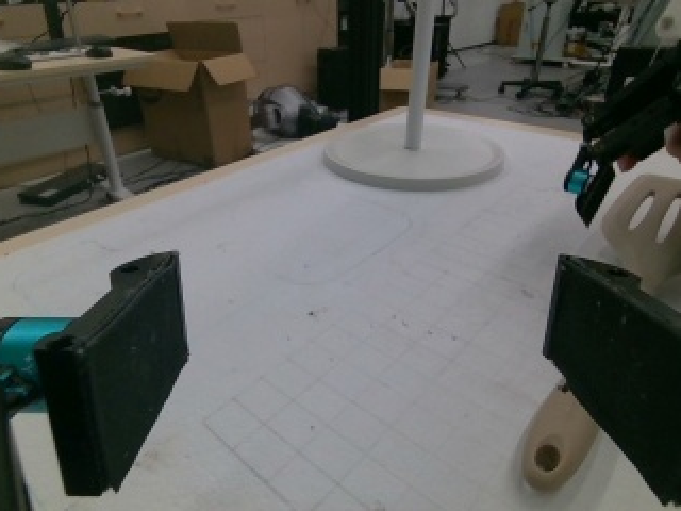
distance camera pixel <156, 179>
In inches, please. 85.8 inches or so.
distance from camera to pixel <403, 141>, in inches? Approximately 22.6 inches.
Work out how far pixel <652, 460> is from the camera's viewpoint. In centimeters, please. About 7.3 centimeters.
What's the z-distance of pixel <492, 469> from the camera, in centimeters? It's roughly 20.8 centimeters from the lens.
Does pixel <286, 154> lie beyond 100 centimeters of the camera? no
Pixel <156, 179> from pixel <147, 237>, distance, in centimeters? Best guess: 195.5 centimeters.
